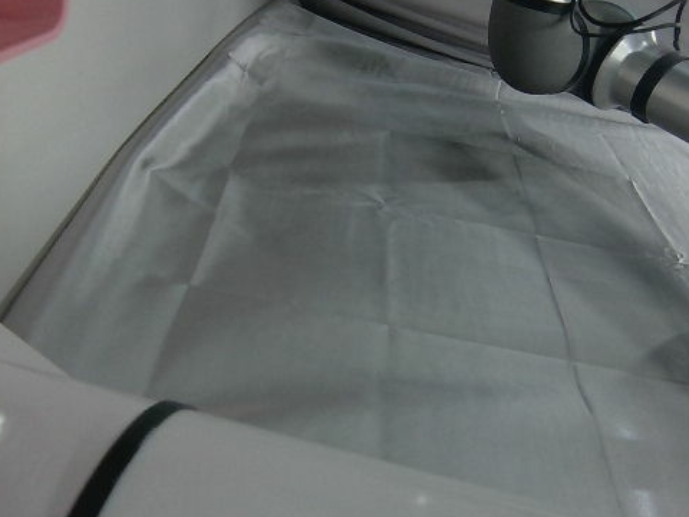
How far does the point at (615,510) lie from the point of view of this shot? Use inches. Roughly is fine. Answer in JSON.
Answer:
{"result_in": 20}
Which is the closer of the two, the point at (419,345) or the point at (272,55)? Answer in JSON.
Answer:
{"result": "point at (419,345)"}
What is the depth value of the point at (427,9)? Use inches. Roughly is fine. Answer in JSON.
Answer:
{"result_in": 50}
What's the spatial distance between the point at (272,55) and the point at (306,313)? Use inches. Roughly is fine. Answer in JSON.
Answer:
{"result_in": 21}
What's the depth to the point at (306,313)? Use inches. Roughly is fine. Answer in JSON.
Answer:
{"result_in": 24}
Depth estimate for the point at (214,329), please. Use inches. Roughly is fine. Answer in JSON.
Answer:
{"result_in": 22}
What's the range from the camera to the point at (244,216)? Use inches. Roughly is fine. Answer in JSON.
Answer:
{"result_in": 27}
